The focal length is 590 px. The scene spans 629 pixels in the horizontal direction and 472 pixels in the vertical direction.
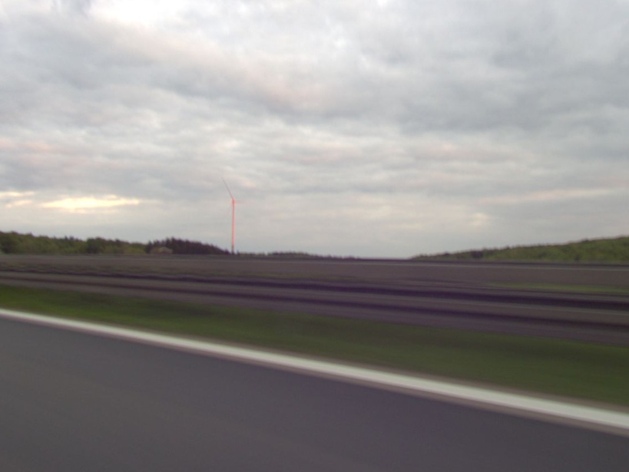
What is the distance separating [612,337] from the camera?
546 cm

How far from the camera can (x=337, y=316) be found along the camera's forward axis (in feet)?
25.4

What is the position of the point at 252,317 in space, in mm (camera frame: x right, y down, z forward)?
(-1102, 1410, 10603)

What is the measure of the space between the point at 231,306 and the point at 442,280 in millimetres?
3725

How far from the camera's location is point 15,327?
10972mm

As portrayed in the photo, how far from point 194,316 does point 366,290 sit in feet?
10.3

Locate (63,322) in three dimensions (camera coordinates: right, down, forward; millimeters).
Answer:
(-4818, 1609, 11542)

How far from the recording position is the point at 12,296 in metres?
15.9

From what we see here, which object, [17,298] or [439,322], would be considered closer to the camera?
[439,322]

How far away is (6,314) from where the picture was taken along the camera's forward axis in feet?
42.9

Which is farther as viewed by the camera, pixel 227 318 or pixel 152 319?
pixel 152 319

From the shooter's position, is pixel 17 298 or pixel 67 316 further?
pixel 17 298

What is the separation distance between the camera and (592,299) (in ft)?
25.7

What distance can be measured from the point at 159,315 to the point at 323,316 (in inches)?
173

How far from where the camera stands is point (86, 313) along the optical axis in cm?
1221

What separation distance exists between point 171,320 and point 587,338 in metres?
7.19

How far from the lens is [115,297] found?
11.5 m

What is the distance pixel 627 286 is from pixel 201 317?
713 centimetres

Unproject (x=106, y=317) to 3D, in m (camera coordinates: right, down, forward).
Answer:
(-4.00, 1.52, 11.51)

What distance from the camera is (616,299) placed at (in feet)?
25.1

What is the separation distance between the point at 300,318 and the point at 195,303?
2.02 m

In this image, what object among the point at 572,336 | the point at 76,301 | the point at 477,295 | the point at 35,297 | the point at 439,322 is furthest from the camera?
the point at 35,297

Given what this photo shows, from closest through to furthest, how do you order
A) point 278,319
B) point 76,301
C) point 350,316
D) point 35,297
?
point 350,316, point 278,319, point 76,301, point 35,297
